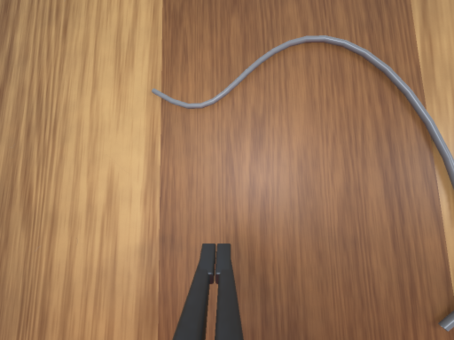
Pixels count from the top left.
Find the gripper displacement, left-right and up-down in the camera view, that aligns it with pixel (445, 108). Round it. Tell me briefly.
Translate 20 centimetres right and 10 centimetres up.
How far ahead of the fingertips is pixel (413, 129), measured along the gripper's pointing direction? Round it. Tell me briefly.
Around 6 centimetres to go.
Which horizontal and vertical shift centers the end effector on pixel (413, 129)? Round it. Tell me briefly.
The move is 17 centimetres right and 8 centimetres up.
